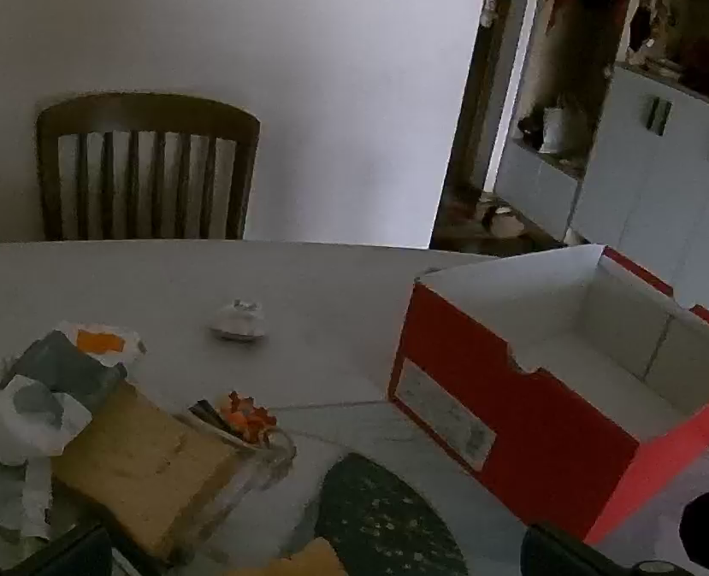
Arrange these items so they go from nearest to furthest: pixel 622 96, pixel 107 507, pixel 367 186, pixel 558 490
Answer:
pixel 107 507 → pixel 558 490 → pixel 367 186 → pixel 622 96

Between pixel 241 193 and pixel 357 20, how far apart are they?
17.78 inches

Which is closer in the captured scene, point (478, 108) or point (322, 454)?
point (322, 454)

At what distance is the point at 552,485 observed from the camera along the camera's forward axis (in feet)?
1.285

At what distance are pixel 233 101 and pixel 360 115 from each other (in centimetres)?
28.9

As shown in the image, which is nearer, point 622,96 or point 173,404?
point 173,404

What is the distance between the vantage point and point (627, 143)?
243.1 cm

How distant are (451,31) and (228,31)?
19.63 inches

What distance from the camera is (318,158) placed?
1424mm

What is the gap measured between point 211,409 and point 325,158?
1.062 metres

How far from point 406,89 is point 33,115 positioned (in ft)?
2.646

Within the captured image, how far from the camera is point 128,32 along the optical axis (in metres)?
1.141

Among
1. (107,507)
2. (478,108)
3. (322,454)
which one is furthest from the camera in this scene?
(478,108)

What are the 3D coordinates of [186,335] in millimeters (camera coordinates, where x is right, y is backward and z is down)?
(-145, -542, 40)

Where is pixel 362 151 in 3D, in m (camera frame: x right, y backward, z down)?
(0.019, -1.453, -0.315)

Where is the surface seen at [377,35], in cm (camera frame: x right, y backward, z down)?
(5.5, -132.2, -55.4)

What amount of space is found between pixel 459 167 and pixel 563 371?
295.9cm

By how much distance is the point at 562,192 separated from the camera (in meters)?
2.843

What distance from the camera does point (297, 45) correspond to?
4.196 ft

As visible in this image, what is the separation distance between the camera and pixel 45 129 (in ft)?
3.686

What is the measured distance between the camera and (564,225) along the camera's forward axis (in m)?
2.841

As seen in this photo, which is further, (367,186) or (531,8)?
(531,8)

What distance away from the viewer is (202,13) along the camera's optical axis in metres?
1.173
